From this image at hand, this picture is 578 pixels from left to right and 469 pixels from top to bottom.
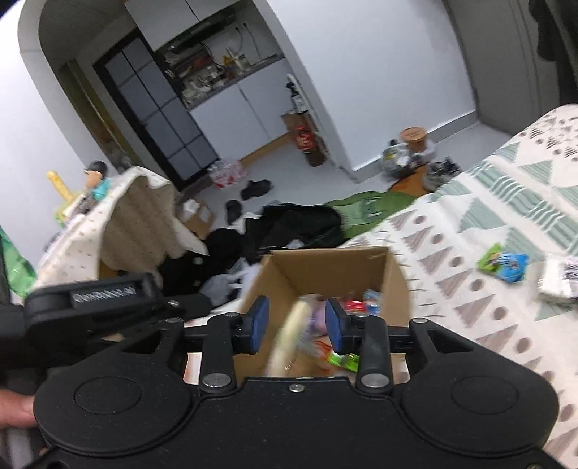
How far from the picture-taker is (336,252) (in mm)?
278

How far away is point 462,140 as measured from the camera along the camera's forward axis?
1.218 meters

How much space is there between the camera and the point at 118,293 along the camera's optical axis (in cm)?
11.4

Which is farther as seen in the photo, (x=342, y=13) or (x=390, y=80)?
(x=390, y=80)

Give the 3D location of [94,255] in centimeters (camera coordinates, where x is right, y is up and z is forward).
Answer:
(-34.4, -3.3, 36.5)

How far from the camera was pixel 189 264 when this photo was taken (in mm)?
1154

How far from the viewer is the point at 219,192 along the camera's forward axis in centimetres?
221.8

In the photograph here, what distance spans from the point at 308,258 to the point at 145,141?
299.4cm

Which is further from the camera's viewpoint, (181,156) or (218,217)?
(181,156)

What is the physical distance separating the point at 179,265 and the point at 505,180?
3.768ft

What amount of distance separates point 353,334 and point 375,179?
4.342ft

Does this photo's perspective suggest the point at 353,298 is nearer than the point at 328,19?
Yes

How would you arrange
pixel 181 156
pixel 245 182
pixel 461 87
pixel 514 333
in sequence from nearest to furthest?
pixel 514 333, pixel 461 87, pixel 245 182, pixel 181 156

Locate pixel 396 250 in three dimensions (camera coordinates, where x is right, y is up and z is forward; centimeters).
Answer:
(13.6, -1.9, 35.1)

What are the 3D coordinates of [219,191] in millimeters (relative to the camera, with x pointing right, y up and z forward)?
(-651, 384, 2218)

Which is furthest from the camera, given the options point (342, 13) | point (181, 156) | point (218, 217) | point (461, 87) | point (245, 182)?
point (181, 156)

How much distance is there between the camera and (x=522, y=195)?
0.943 ft

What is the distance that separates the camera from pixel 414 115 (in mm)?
1212

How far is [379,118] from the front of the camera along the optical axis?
1.200 metres

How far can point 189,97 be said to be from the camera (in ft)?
6.903

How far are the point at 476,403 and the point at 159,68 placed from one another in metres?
3.113

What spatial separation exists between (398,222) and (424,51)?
1.231m

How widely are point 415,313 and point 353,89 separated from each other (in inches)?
44.83
